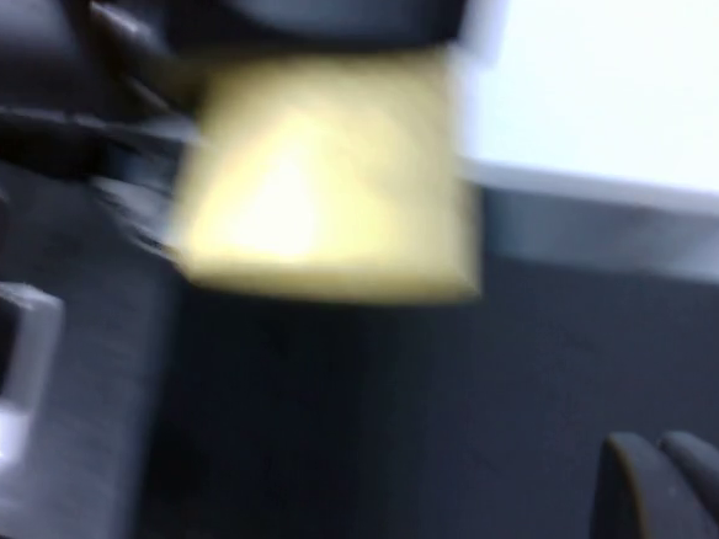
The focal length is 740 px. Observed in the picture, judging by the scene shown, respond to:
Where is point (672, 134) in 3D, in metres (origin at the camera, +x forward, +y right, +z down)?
(0.762, 0.315, -0.136)

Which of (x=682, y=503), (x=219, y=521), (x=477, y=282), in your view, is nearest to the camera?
(x=682, y=503)

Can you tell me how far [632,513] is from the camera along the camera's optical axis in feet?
0.308

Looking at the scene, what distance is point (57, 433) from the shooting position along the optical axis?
53.9cm

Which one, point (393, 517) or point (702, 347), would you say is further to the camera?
point (702, 347)

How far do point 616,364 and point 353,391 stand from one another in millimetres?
258

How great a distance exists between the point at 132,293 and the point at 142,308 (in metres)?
0.015

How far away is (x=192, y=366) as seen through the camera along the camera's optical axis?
1.932 ft

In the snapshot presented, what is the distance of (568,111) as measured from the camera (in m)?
0.742

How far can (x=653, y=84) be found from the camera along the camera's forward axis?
2.566 ft

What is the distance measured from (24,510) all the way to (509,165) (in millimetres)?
490

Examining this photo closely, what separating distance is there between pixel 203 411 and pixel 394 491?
0.533 ft

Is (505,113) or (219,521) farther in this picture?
(505,113)

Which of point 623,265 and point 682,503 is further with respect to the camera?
point 623,265

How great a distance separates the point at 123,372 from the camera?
57.1 centimetres

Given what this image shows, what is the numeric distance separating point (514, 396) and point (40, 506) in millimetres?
388

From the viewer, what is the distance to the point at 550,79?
0.756m

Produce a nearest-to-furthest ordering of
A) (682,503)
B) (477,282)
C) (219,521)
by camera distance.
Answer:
(682,503), (219,521), (477,282)

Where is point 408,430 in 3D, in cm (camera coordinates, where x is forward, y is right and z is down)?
(61.3, 4.0, 13.3)

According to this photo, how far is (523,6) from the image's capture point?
79.5 centimetres

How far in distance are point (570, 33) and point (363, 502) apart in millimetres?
525

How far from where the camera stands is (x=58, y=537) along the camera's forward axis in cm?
50.9

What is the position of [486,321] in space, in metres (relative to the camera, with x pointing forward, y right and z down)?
(0.684, 0.117, 0.048)
